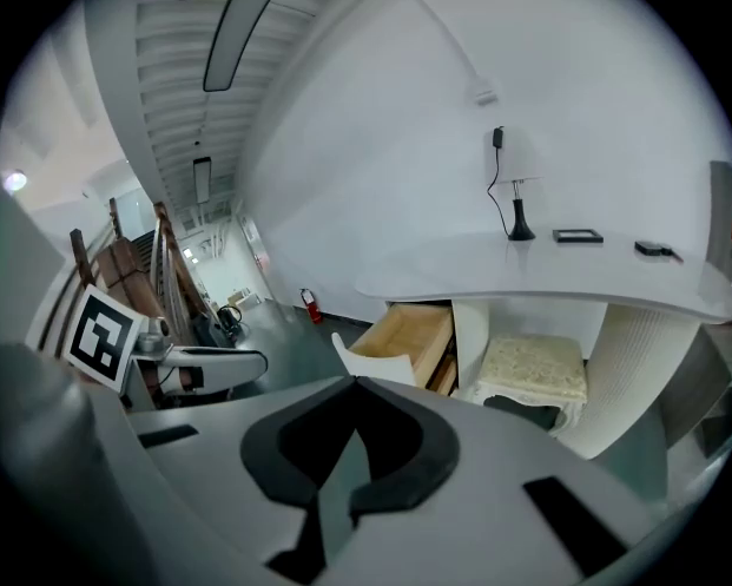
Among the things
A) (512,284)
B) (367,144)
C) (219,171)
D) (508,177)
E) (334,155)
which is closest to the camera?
(512,284)

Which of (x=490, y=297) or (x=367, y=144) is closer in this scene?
(x=490, y=297)

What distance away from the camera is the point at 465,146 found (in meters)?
0.574

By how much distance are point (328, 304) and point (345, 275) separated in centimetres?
65.4

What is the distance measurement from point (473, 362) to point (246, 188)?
3.254 metres

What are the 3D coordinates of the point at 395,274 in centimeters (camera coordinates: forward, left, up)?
(58.3, -9.7, 6.2)

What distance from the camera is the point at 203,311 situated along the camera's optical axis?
2.010 m

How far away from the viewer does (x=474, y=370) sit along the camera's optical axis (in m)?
0.592

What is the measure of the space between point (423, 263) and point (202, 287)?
5311 mm

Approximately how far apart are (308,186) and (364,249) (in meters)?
0.744

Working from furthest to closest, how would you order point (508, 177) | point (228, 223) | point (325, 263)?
1. point (228, 223)
2. point (325, 263)
3. point (508, 177)

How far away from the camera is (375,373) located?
14.85 inches

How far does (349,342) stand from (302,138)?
181.0 cm

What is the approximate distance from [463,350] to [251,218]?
3.310 meters

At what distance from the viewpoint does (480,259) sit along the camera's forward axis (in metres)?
0.462

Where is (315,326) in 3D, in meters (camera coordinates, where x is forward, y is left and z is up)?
(2.182, 0.639, -0.418)

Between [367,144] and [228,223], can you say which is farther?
[228,223]

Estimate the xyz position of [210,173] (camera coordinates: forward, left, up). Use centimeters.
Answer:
(152.9, 194.0, 149.8)

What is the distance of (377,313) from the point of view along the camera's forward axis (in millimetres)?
1537

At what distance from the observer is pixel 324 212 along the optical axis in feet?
4.425

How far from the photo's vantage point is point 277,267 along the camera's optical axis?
2651mm

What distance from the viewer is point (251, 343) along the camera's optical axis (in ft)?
7.524

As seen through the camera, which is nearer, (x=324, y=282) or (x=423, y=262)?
(x=423, y=262)
